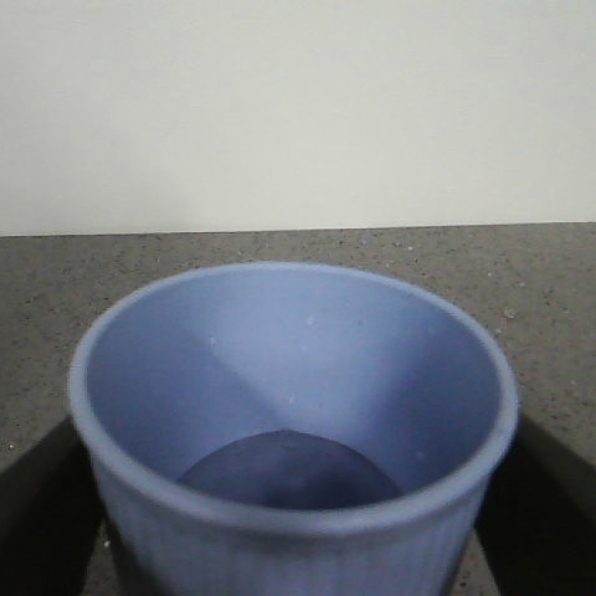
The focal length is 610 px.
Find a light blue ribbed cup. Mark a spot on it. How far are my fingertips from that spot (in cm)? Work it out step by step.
Where the fingertips would meet: pixel (297, 450), depth ~ 11.7 cm
Light blue ribbed cup: pixel (289, 373), depth ~ 12.9 cm
Forward = object depth - fingertip depth = 12.9 - 11.7 = 1.2 cm
Right of the fingertips ~ -0.2 cm
Down from the fingertips ~ -1.3 cm
Straight-line distance = sqrt(forward**2 + right**2 + down**2) = sqrt(1.2**2 + (-0.2)**2 + (-1.3)**2) = 1.8 cm
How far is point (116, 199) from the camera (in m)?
0.377
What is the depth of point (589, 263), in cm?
38.1
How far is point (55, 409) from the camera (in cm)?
25.8
